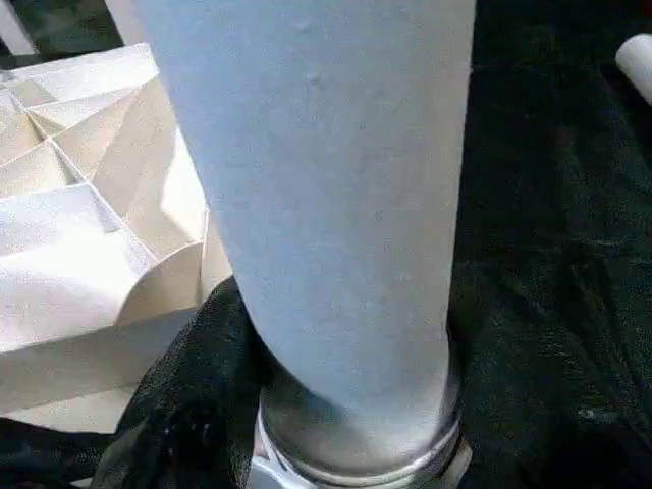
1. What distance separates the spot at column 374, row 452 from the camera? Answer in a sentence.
The camera sees the spot at column 374, row 452 at a depth of 9.1 cm.
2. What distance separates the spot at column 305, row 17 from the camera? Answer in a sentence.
The camera sees the spot at column 305, row 17 at a depth of 4.1 cm.
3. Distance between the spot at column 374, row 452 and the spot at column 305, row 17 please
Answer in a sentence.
The spot at column 305, row 17 lies at a distance from the spot at column 374, row 452 of about 8.8 cm.
